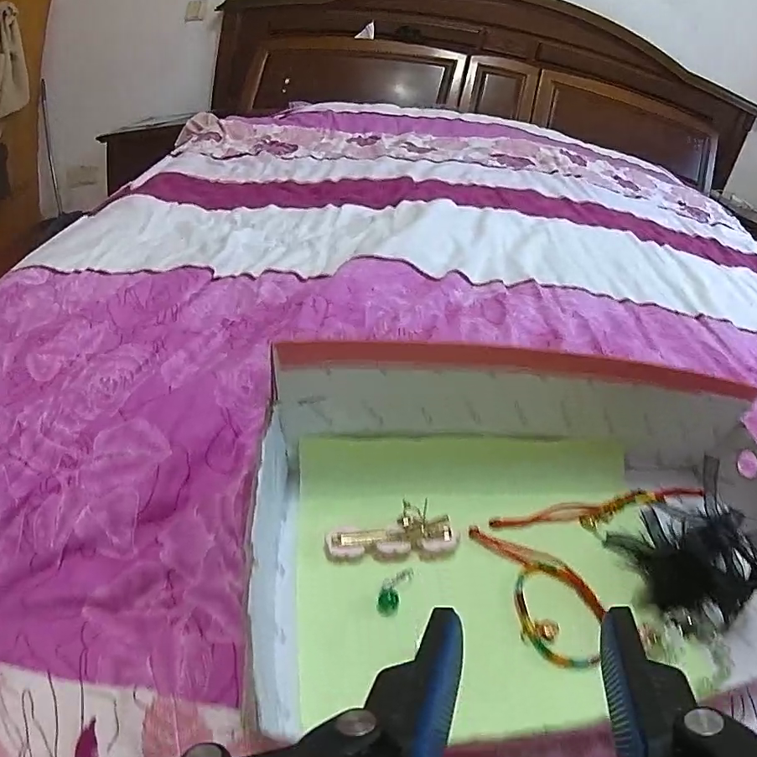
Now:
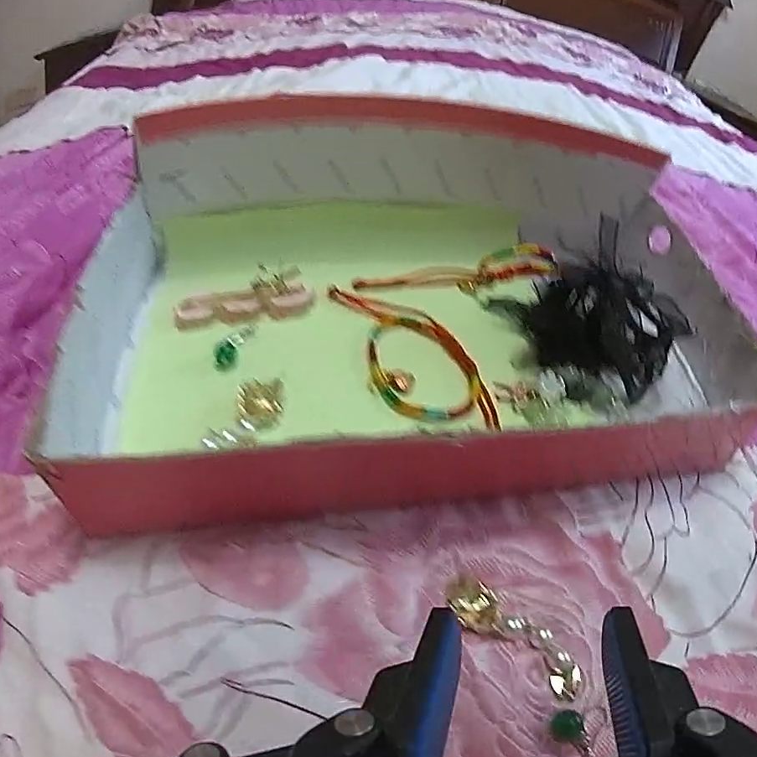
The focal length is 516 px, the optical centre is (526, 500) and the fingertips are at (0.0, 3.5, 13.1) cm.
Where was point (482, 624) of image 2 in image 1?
out of view
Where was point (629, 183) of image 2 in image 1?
[725, 414]
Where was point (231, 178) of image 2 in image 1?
[370, 408]
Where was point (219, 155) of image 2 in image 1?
[360, 387]
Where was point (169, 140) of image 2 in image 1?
[310, 368]
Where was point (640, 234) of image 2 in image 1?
[730, 457]
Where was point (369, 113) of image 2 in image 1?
[507, 362]
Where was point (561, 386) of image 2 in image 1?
[679, 633]
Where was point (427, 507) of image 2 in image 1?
[580, 742]
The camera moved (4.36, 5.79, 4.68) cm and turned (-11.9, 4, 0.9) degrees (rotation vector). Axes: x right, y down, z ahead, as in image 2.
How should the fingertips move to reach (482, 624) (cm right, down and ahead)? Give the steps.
In image 1: out of view, so can't triangulate
Depth by eye: about 15.8 cm
Right of the camera = (x - centre x) * depth / focal length = (482 - 526) * 15.8 / 516 = -1.3 cm
Down from the camera = (y - centre y) * depth / focal length = (624 - 500) * 15.8 / 516 = 3.8 cm
Offset = (right, down, depth) - fingertips = (-1.3, 3.8, 15.8) - (0.0, 3.5, 13.1) = (-1.3, 0.3, 2.7) cm
Is that point where the fingertips would close? no
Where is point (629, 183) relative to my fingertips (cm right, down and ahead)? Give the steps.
In image 1: (725, 414)
Lens distortion: too large to triangulate
Depth by eye: about 24.0 cm
Right of the camera: about 5.6 cm
Down from the camera: about -17.4 cm
Offset = (right, down, depth) - fingertips = (5.6, -17.4, 24.0) - (0.0, 3.5, 13.1) = (5.6, -20.9, 10.9) cm
Is that point where the fingertips would close? no
